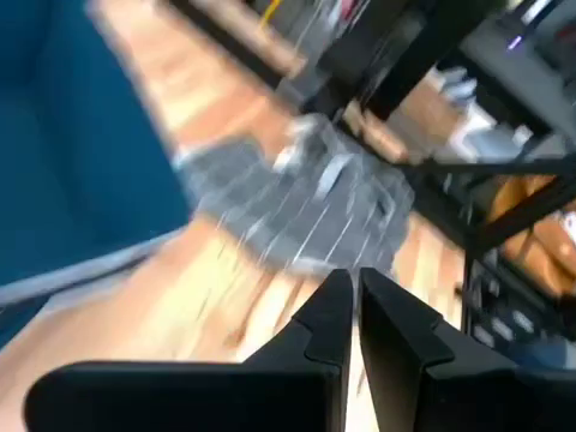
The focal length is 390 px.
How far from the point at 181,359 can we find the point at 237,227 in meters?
0.16

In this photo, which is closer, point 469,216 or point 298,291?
point 298,291

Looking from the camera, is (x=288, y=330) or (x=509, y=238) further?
(x=509, y=238)

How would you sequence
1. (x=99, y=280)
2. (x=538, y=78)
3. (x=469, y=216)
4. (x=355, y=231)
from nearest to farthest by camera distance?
(x=99, y=280) < (x=355, y=231) < (x=469, y=216) < (x=538, y=78)

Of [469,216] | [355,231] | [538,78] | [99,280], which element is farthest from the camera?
[538,78]

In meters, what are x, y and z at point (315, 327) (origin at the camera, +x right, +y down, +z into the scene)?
(0.005, 0.020, 0.070)

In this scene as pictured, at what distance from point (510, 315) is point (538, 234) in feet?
1.64

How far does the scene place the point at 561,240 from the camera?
1.09 meters

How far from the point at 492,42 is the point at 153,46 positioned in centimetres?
84.6

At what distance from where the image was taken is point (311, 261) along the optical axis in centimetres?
45.9

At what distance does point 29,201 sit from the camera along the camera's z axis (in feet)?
1.15

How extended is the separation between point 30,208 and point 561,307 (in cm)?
86.6

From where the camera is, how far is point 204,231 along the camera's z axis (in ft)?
1.43

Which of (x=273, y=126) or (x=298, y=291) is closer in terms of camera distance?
(x=298, y=291)

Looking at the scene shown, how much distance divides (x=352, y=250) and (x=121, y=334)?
0.940ft

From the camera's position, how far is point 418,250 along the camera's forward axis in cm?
63.9

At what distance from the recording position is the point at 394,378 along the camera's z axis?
2.77 inches

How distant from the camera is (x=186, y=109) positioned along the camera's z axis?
53.4cm

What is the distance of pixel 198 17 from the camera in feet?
2.18

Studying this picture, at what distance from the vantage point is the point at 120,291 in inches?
13.79

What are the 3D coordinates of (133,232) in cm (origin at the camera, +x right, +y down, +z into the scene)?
(-12.6, 1.3, 32.4)

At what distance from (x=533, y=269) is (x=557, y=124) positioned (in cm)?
40.1

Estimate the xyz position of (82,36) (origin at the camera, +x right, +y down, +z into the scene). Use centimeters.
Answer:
(-17.8, -15.6, 34.5)
